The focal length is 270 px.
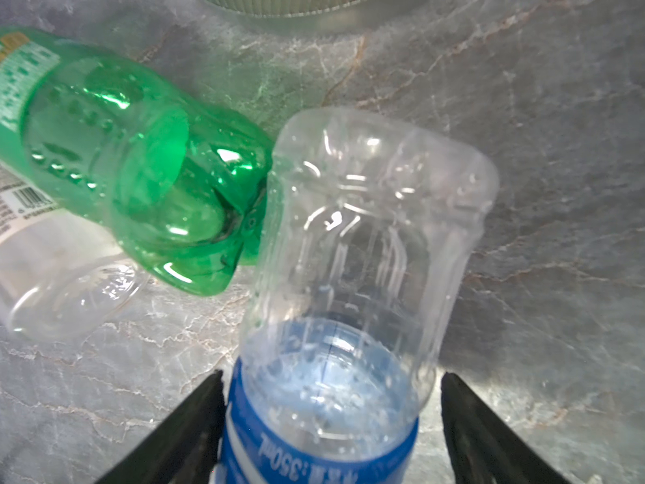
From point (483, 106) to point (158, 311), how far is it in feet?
0.625

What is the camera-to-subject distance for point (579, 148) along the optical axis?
90mm

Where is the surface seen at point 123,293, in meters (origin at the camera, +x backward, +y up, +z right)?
(-0.153, -0.026, -0.108)

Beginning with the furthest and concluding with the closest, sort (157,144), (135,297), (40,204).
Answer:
(135,297) > (40,204) > (157,144)

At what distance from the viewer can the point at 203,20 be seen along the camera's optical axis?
0.129 meters

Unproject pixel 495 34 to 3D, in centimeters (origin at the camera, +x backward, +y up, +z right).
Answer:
(-9.3, 6.9, 6.2)

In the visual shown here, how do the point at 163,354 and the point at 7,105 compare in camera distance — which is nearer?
the point at 7,105

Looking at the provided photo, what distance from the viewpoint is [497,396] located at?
0.365ft

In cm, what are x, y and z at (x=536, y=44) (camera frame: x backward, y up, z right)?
(-9.0, 6.4, 7.4)

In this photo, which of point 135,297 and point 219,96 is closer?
point 219,96

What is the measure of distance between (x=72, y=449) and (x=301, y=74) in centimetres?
29.4

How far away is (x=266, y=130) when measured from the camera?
126 millimetres

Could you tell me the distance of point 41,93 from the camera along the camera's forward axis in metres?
0.085

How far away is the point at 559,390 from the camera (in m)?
0.103

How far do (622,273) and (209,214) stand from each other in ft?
0.460

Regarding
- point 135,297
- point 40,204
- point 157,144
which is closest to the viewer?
point 157,144

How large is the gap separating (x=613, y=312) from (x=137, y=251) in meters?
0.165

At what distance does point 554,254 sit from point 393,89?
0.274 feet

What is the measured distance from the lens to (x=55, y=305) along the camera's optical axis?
0.121 meters

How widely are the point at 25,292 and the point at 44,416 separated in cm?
18.4

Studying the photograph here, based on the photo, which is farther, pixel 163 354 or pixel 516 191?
pixel 163 354

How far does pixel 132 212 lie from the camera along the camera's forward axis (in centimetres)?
8.4

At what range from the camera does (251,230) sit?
0.101m
